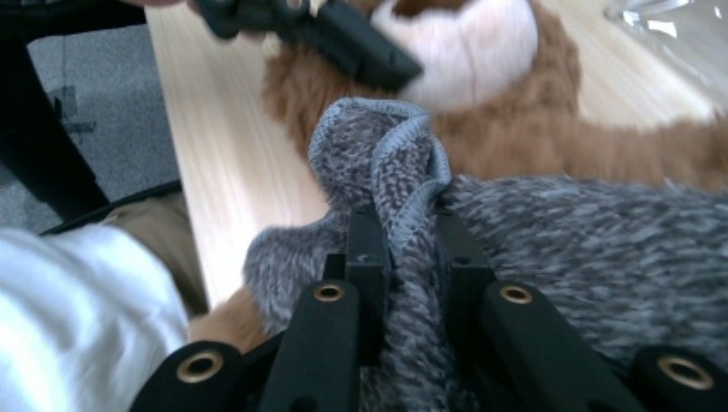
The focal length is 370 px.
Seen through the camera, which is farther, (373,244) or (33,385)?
(33,385)

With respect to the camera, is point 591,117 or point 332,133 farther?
point 591,117

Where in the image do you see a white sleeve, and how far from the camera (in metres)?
(78, 318), 0.223 metres

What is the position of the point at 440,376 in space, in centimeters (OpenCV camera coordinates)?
(1.5, 3.3, 7.2)

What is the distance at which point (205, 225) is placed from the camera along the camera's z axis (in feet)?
0.71

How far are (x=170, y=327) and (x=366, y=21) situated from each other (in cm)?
23.7

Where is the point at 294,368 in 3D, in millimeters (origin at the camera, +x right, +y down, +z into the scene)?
(-10, 22, 52)

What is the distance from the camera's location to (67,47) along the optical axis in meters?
1.35

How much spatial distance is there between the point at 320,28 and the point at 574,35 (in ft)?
0.81

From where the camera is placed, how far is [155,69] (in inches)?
50.30

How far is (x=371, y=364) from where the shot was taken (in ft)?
0.25

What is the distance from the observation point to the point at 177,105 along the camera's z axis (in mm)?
266

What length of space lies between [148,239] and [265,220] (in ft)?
0.45

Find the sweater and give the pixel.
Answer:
(601, 249)

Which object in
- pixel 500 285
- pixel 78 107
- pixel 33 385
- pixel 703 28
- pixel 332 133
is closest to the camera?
pixel 500 285

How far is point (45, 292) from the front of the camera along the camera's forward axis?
231mm

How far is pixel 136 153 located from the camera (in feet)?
3.62

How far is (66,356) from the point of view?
7.88 inches

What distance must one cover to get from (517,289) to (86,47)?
1.75 metres
